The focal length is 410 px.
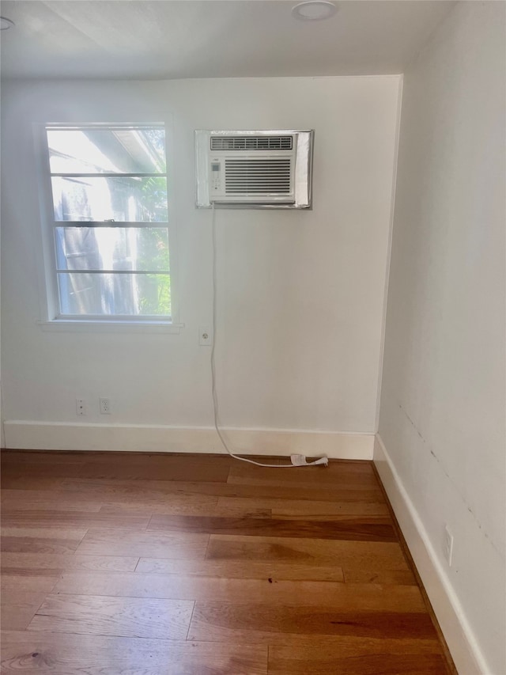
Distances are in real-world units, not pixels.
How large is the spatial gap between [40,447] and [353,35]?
307 centimetres

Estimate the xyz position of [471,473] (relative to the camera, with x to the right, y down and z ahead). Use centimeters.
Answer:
(73, 45, 135)

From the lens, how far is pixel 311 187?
239 centimetres

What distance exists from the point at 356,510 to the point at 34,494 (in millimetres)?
1847

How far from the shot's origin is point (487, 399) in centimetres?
125

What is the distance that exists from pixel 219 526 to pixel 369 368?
4.34 feet

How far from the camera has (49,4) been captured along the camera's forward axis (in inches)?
62.6

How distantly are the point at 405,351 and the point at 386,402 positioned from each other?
482 mm

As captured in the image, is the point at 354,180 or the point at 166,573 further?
the point at 354,180

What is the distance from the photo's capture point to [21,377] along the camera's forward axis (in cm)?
278

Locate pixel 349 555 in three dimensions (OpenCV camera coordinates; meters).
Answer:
(0.45, 1.02, 1.91)

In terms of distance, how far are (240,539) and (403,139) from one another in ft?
7.43

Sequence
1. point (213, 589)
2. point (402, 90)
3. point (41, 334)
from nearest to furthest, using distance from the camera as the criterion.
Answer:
point (213, 589), point (402, 90), point (41, 334)

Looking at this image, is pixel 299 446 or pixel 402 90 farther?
pixel 299 446

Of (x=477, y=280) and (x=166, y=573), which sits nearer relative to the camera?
(x=477, y=280)

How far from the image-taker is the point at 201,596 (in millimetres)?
1686

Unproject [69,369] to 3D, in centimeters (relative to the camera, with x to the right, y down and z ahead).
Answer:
(-125, 22, 276)

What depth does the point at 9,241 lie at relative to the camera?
102 inches

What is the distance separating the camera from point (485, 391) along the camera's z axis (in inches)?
49.9

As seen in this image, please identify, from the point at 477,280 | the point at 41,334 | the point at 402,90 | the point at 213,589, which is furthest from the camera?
the point at 41,334

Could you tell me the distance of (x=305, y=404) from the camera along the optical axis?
2699 mm

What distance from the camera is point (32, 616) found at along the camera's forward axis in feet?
5.25

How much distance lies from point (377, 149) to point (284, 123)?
0.56 m
